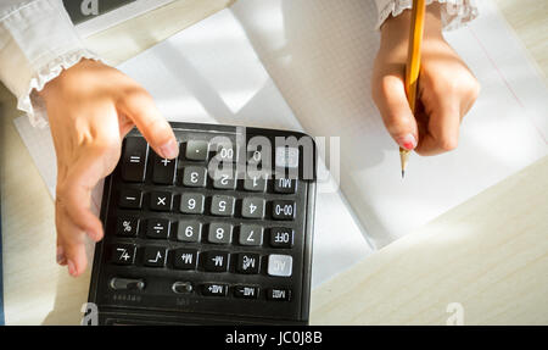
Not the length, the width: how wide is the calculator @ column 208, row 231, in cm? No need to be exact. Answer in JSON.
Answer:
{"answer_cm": 15}
